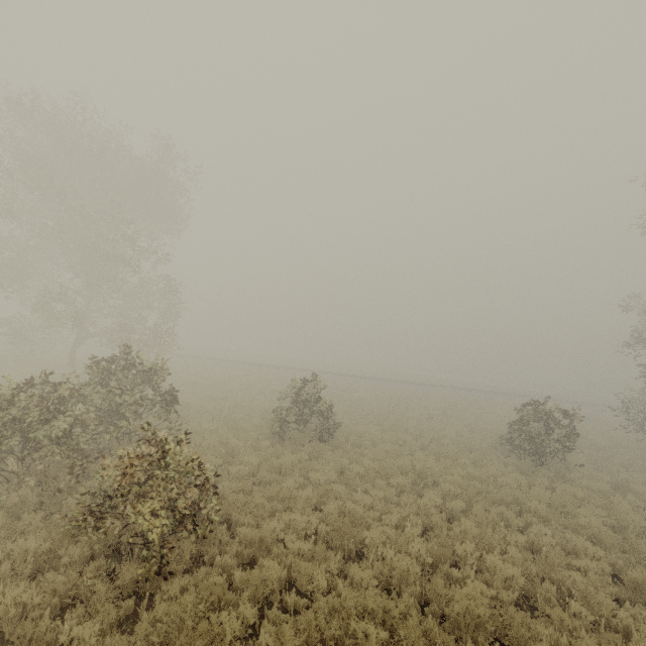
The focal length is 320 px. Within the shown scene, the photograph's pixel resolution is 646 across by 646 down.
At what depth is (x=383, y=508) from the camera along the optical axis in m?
9.09

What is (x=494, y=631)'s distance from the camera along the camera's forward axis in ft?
18.6

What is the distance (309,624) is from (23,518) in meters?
6.47

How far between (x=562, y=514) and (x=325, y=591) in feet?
27.3

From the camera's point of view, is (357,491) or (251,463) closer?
(357,491)

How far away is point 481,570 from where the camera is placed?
7.19 meters

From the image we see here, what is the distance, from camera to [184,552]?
6.33 m

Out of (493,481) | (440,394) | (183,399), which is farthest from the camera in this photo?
(440,394)

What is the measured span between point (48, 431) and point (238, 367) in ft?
97.8

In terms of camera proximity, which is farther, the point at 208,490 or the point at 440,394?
the point at 440,394

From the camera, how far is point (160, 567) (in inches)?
218

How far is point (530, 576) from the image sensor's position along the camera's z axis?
7262mm

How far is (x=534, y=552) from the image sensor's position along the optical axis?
26.1 ft

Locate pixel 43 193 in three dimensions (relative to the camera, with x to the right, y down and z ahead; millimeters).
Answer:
(-17065, -7931, 19750)

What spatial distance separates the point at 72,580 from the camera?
17.8 feet

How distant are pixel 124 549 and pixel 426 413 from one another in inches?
832

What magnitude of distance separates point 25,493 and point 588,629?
11.8 metres

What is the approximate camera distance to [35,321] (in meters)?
26.0

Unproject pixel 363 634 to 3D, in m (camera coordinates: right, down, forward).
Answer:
(0.62, 4.73, 4.90)

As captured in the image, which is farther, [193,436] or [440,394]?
[440,394]

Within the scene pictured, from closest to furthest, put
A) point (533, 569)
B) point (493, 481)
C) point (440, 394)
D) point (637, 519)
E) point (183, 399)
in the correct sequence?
point (533, 569) → point (637, 519) → point (493, 481) → point (183, 399) → point (440, 394)

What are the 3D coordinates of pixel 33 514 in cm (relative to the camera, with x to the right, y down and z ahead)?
(-620, 410, 692)
